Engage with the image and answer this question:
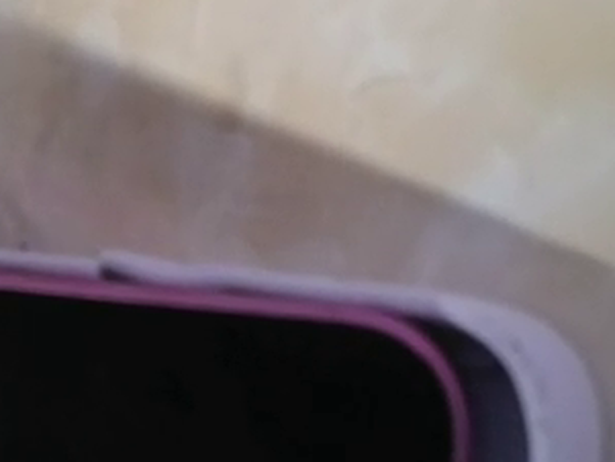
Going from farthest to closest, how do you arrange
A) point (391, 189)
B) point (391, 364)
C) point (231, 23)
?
point (231, 23)
point (391, 189)
point (391, 364)

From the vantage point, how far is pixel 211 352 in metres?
0.11

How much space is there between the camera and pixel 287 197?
0.445 feet

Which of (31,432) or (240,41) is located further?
(240,41)

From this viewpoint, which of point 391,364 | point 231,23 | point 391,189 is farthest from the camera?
point 231,23

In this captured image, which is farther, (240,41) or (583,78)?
(240,41)

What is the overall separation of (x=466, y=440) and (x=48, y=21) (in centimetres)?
11.1

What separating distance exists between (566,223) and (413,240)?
0.02m

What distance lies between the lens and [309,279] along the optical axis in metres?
0.13

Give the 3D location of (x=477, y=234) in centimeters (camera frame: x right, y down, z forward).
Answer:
(1.9, 0.0, 11.6)

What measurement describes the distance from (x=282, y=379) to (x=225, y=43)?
57mm

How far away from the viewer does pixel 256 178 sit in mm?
139

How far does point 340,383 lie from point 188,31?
0.220 feet

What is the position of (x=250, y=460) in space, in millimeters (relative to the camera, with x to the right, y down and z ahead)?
(-6, 24, 107)

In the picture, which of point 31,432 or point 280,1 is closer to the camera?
point 31,432

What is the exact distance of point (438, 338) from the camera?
0.11 meters

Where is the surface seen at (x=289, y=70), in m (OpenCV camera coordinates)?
(-0.002, -0.021, 0.137)

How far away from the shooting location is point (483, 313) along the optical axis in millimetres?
113

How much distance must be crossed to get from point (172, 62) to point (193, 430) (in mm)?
64

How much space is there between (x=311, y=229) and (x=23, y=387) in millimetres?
41

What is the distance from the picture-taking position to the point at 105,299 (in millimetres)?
113

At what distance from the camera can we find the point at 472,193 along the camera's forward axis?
117 millimetres

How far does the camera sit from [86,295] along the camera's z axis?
0.11 meters
